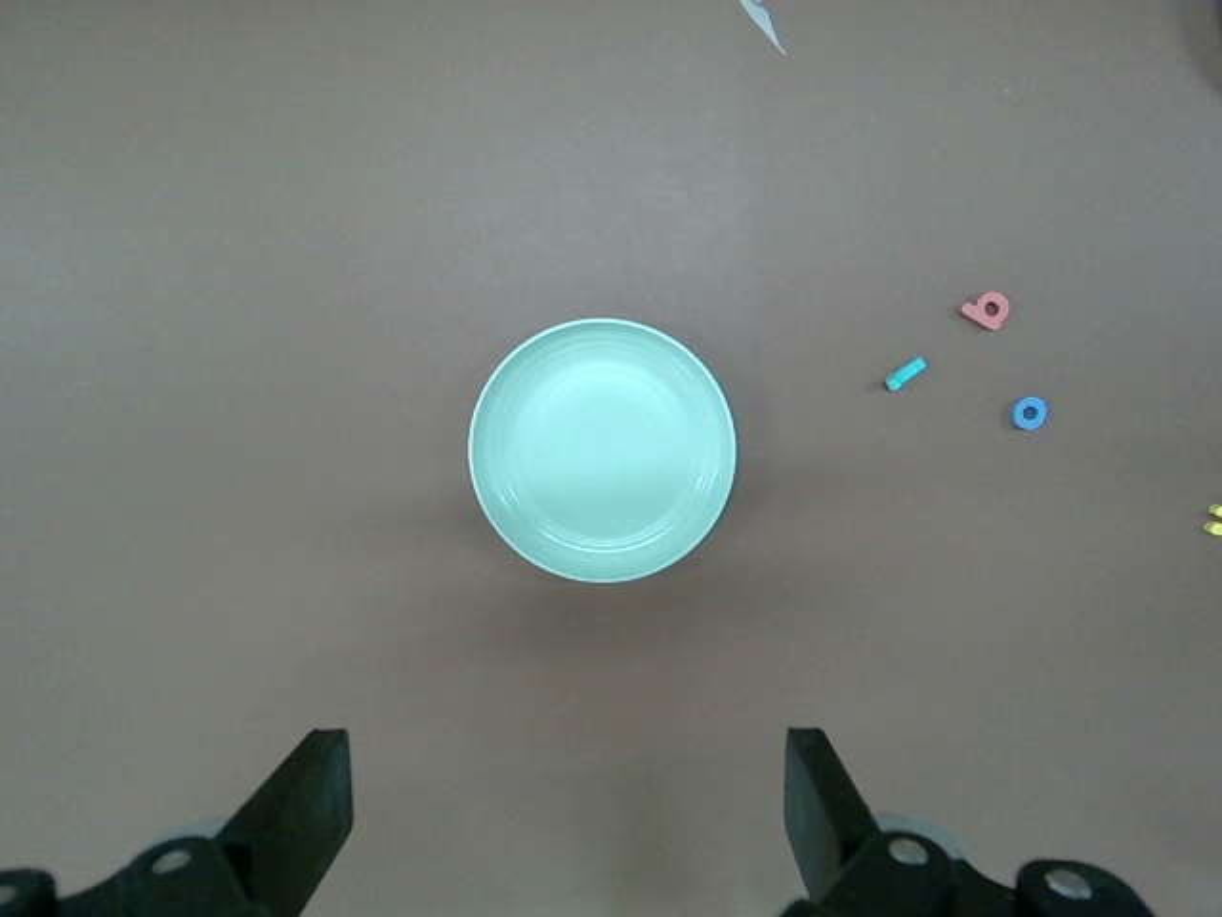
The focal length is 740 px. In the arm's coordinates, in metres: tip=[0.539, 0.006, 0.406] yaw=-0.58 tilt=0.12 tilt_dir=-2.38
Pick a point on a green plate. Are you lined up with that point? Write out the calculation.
Green plate: pixel (600, 449)
Where the gripper would land: (618, 437)
Error right in the picture ≈ -0.013 m
Error up in the picture ≈ -0.009 m
Picture right, in the arm's axes = (cos(yaw), sin(yaw)) = (cos(-0.58), sin(-0.58)) = (0.836, -0.548)
Picture up, in the arm's axes = (-sin(yaw), cos(yaw)) = (0.548, 0.836)
Move = error right × picture right + error up × picture up = -0.013 × (0.836, -0.548) + (-0.009) × (0.548, 0.836) = (-0.016, 0.000) m
New position = tip + move = (0.539, 0.006) + (-0.016, 0.000) = (0.523, 0.006) m
Length of the move = √((-0.016)² + 0.000²) = 0.016 m
Lined up (within 0.02 m)? 0.016 < 0.02, so yes
